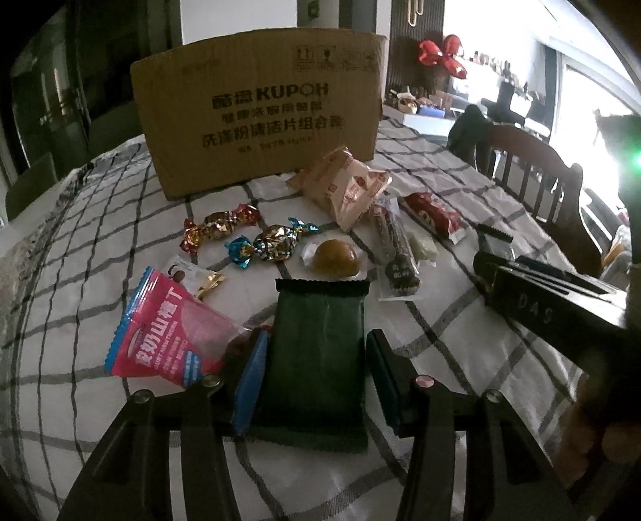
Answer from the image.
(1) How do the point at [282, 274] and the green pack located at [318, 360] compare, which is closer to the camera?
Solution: Of the point at [282, 274] and the green pack located at [318, 360], the lower depth value goes to the green pack located at [318, 360].
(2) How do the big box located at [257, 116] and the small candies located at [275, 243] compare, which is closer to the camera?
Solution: Of the big box located at [257, 116] and the small candies located at [275, 243], the lower depth value goes to the small candies.
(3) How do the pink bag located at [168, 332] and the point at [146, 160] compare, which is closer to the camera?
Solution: Of the pink bag located at [168, 332] and the point at [146, 160], the lower depth value goes to the pink bag located at [168, 332].
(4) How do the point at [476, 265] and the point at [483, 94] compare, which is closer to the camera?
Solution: Of the point at [476, 265] and the point at [483, 94], the lower depth value goes to the point at [476, 265].
